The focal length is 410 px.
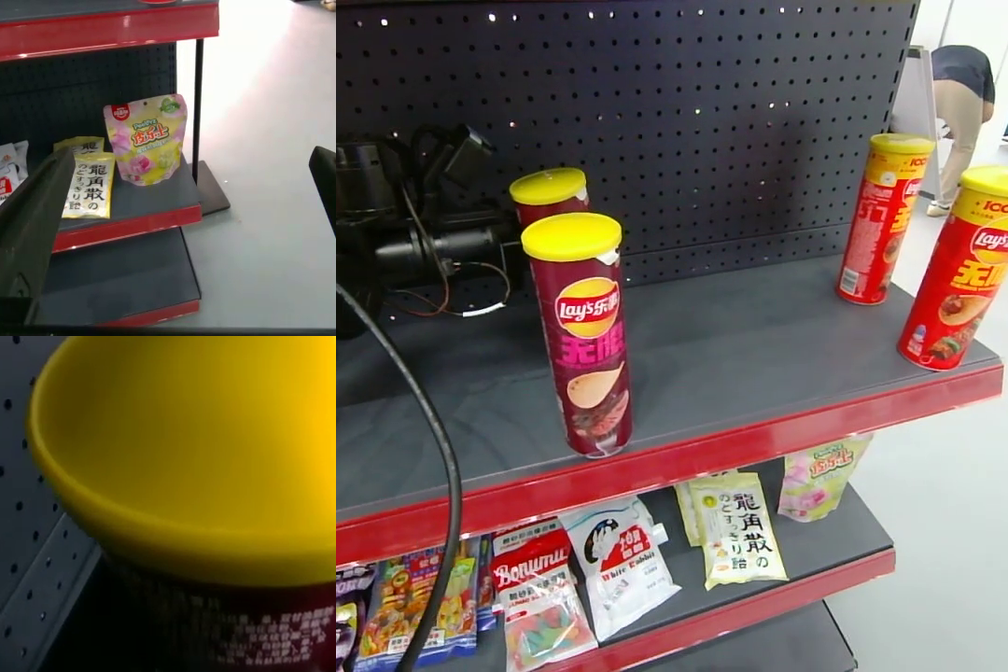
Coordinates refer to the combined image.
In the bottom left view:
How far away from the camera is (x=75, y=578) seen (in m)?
0.310

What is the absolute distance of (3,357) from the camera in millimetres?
242

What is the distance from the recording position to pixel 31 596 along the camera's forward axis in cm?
26.8

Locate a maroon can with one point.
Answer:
[248,634]

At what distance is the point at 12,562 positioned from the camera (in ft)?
0.829

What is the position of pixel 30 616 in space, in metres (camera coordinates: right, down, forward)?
(-0.087, 0.073, 0.267)

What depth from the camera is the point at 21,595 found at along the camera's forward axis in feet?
0.850

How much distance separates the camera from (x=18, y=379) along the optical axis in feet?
0.831

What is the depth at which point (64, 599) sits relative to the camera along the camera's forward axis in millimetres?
299

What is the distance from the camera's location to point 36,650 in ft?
0.896

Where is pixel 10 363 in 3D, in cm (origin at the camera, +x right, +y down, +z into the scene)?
(-9.1, -8.2, 24.7)

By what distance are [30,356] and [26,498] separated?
0.292 ft
